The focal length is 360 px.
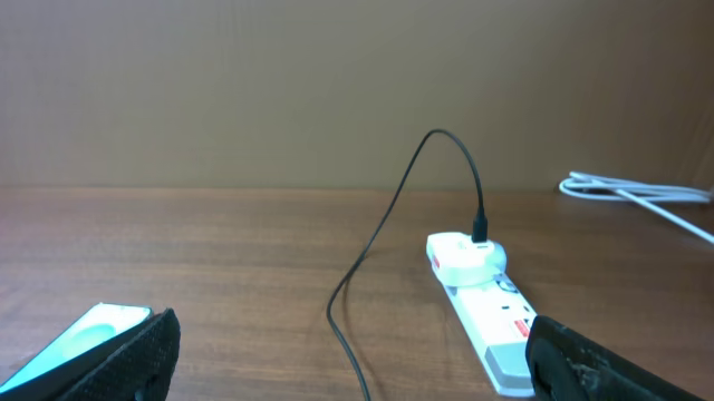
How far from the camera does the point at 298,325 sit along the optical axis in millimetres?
352

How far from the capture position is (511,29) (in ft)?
1.737

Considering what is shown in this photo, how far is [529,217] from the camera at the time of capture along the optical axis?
0.545m

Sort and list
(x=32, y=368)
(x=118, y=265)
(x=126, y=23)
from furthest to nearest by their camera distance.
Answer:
(x=126, y=23) > (x=118, y=265) > (x=32, y=368)

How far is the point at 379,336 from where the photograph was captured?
33.8 centimetres

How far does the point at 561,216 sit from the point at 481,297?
288 millimetres

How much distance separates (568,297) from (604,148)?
0.345 metres

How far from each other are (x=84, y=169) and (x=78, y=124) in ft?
0.290

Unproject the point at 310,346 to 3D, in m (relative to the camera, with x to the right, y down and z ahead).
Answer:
(-0.039, 0.134, 0.328)

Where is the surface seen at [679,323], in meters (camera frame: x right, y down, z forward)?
(0.316, 0.120, 0.347)

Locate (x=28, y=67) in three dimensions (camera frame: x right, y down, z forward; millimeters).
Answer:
(-539, -219, 595)

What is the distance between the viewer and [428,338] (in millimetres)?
335

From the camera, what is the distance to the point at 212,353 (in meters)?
0.321

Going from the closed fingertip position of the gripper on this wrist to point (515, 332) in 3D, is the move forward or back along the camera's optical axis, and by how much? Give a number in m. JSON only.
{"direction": "forward", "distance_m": 0.212}

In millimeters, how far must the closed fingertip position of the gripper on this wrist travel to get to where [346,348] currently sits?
251

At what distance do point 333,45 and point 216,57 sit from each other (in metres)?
0.186

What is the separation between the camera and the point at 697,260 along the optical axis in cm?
44.0

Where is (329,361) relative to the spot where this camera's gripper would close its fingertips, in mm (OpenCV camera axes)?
(-21, 106, 218)

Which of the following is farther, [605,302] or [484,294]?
[605,302]

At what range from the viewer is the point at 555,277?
0.412 meters

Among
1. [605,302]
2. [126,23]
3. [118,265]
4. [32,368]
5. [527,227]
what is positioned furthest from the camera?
[126,23]

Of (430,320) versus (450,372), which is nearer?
(450,372)

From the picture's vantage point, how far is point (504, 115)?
585 millimetres

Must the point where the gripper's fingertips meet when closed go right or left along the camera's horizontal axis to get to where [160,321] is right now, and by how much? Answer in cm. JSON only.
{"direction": "left", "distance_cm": 4.6}

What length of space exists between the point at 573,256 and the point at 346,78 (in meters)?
0.410

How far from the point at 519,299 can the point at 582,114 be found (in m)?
0.387
